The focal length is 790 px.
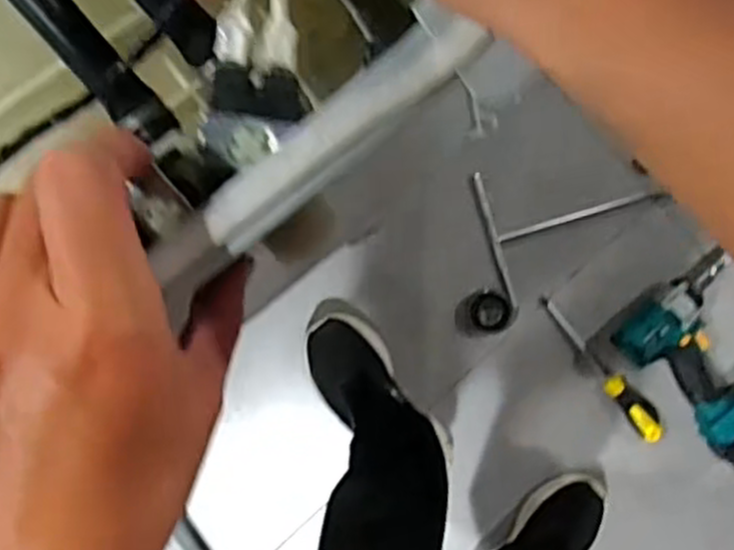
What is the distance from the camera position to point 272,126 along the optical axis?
0.728ft

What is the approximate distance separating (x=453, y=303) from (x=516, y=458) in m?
0.234

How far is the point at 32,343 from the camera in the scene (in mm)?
195

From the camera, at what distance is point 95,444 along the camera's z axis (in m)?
0.198

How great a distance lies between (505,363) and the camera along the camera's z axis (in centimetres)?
105.3

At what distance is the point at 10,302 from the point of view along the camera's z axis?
200 mm

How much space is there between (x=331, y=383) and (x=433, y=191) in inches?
10.90

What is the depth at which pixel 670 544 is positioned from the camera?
46.73 inches

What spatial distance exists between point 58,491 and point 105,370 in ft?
0.110

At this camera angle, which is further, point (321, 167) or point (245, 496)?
point (245, 496)

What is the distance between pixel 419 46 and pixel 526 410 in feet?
2.993

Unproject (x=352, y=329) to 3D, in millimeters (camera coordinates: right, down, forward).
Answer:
(-17, 69, 999)

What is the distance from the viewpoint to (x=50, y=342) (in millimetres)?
194

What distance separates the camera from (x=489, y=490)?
3.523ft

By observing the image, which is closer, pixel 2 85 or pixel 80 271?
pixel 80 271

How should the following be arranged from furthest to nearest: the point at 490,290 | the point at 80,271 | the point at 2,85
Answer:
the point at 490,290
the point at 2,85
the point at 80,271

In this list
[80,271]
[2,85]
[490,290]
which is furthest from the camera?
[490,290]

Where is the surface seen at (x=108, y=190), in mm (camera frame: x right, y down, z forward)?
(-62, -21, 197)

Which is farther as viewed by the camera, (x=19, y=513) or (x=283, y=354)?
(x=283, y=354)

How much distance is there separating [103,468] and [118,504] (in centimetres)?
1.0

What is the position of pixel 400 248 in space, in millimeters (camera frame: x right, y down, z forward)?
(46, -35, 1025)

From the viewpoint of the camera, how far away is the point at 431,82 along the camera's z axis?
0.690 ft

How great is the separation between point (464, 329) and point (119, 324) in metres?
0.873
